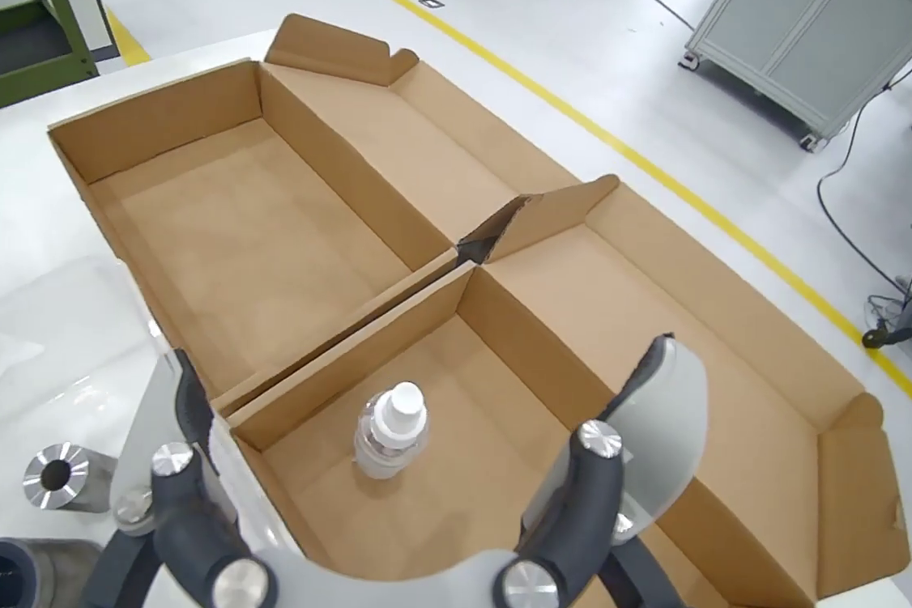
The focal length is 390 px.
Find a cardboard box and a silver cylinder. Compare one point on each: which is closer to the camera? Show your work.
Cardboard box: at (515, 347), depth ≈ 31.3 cm
Silver cylinder: at (65, 474), depth ≈ 22.2 cm
Depths: 22.2 < 31.3
Closer: silver cylinder
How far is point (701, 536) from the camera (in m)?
0.252
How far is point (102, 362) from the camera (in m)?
0.296
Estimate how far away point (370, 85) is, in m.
0.505
